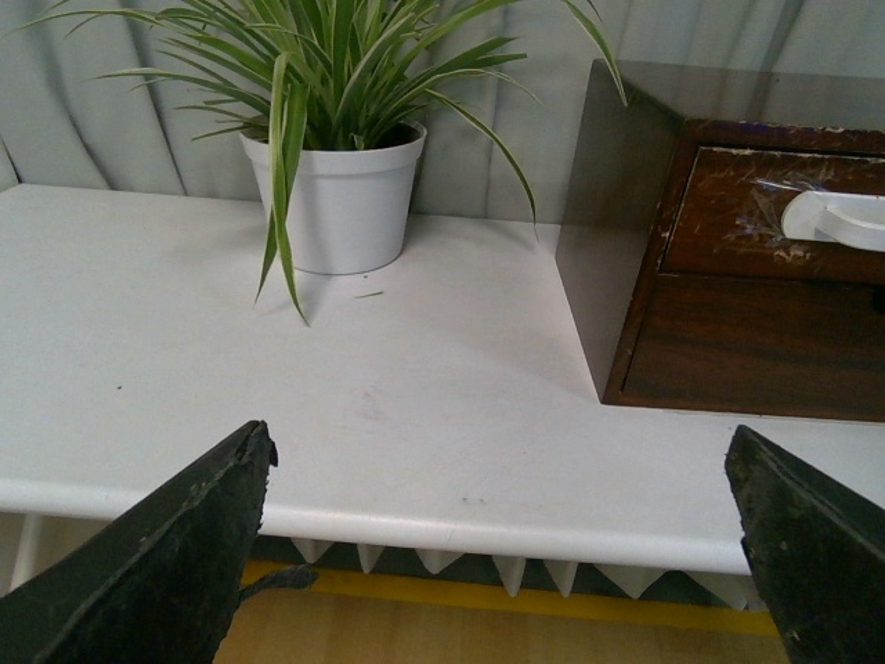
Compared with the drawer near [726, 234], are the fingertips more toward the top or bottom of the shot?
Bottom
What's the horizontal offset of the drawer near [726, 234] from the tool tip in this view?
Right by 16.2 cm
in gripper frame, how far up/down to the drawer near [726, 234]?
Down by 4.4 cm
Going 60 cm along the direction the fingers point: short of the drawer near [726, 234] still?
No
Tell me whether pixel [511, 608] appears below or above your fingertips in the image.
Below
